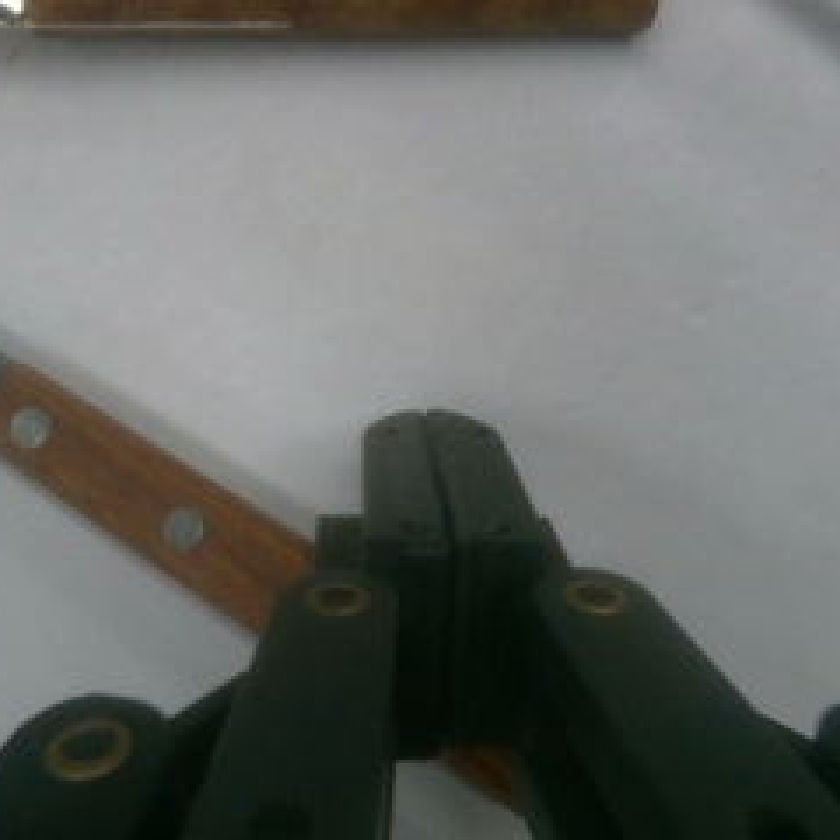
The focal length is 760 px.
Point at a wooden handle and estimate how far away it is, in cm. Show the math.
Position in the image: (190, 526)
Edges: (116, 533), (166, 453)
Apparent span = sqrt((166 - 116)**2 + (533 - 453)**2) = 94 px
Physical span ~ 1.1 cm
Depth = focal length * physical span / apparent span = 760 * 1.1 / 94 = 8.9 cm
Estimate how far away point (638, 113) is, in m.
0.124
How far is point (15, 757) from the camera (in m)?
0.054
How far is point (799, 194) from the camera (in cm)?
12.1
